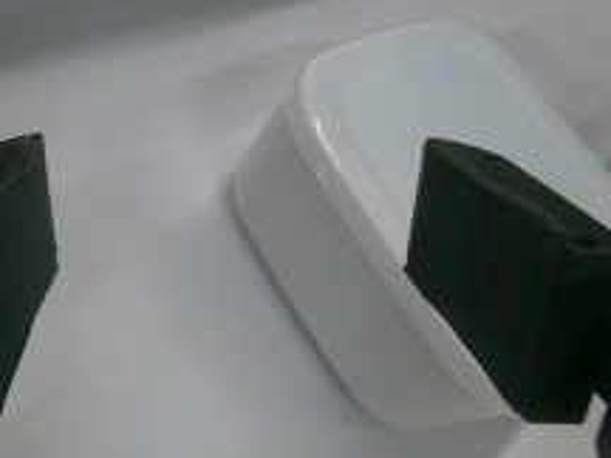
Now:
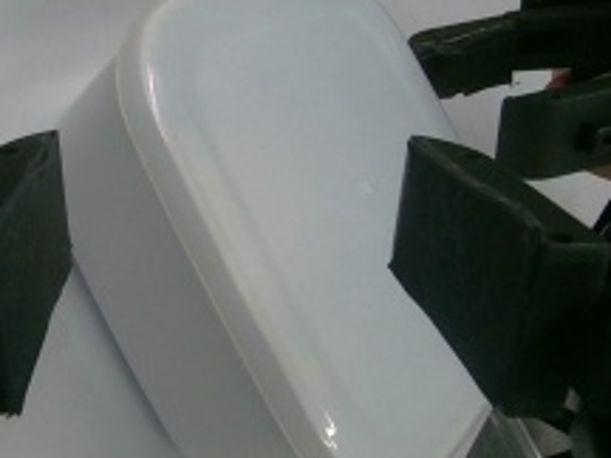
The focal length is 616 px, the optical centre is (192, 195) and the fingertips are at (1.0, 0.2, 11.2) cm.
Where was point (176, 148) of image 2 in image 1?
[344, 169]
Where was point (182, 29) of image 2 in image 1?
[333, 78]
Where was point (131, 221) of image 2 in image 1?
[311, 225]
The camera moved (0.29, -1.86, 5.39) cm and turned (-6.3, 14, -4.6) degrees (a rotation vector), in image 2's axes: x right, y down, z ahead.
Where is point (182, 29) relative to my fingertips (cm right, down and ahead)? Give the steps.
Match in image 1: (333, 78)
Lens distortion: small
Without the rotation = (333, 78) rotated by (6.3, -14, 4.6) degrees = (193, 16)
Shift in y = 16 - 29 = -13 px
Pixels from centre = 16 - 195 = -179 px
Depth = (focal length × move down - pixels from centre × move ahead) / shift = (616 × (-1.86) - (-179) × 5.39) / (-13) = (-1145.76 - (-964.81)) / (-13) = -180.95 / (-13) = 13.9 cm
Right of the camera = (x - centre x) × depth / focal length = (182 - 192) × 13.9 / 616 = -0.2 cm
Down from the camera = (y - centre y) × depth / focal length = (29 - 195) × 13.9 / 616 = -3.7 cm
Offset = (right, down, depth) - fingertips = (-0.2, -3.7, 13.9) - (1.0, 0.2, 11.2) = (-1.2, -3.9, 2.7) cm
Between the fingers? no
